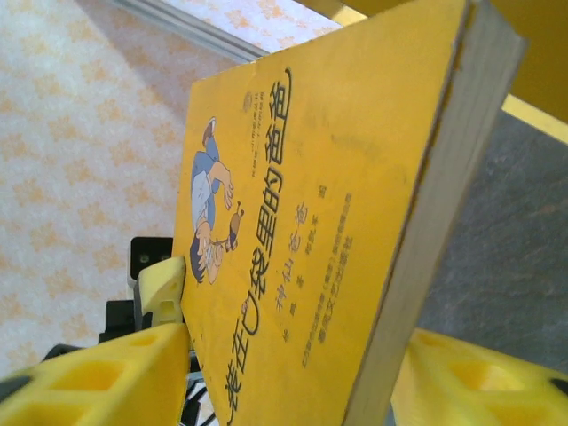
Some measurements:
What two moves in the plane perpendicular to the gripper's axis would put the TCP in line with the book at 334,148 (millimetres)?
Right by 10 mm; up by 50 mm.

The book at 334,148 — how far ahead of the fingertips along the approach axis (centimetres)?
1.0 cm.

